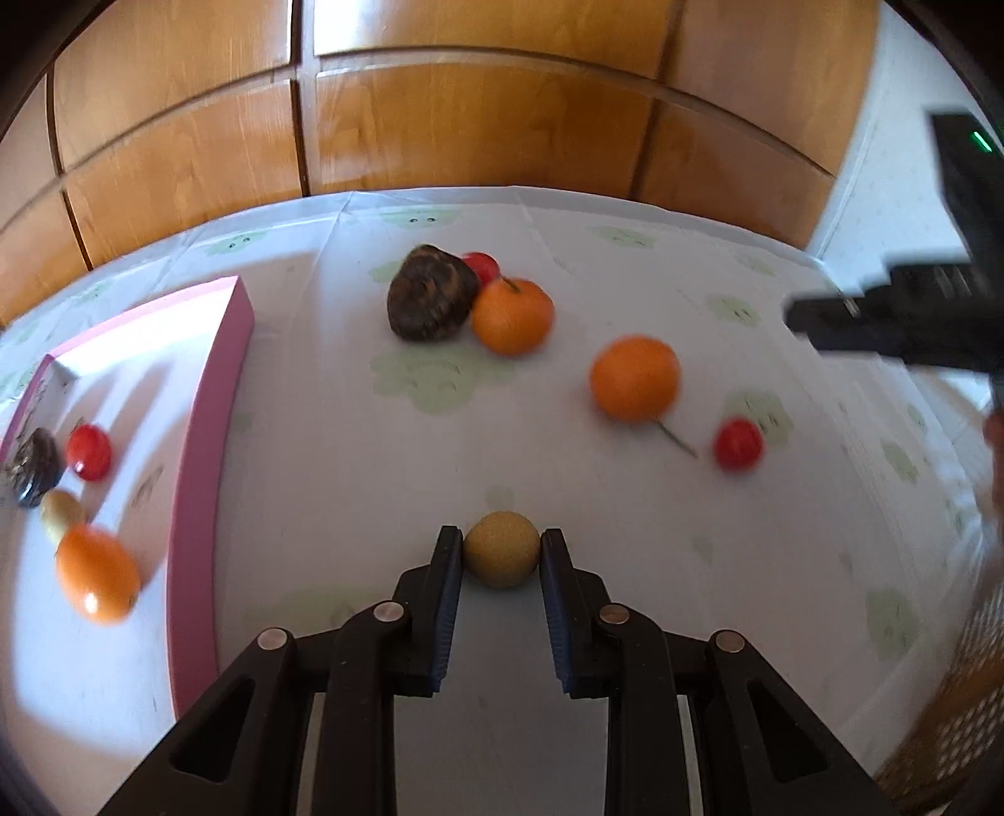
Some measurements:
[request] check: width of the small tan round fruit @ (503,542) < 4 cm? (Y/N)
[reply] Y
[request] I'm trying to tell which is farther from the camera, the red tomato @ (740,440) or the small tan round fruit @ (503,542). Reply in plain English.
[reply] The red tomato, it's more distant.
[request] Distance of the dark wrinkled fruit @ (433,290) from the lens? Reply in plain English.
[reply] About 17.6 cm.
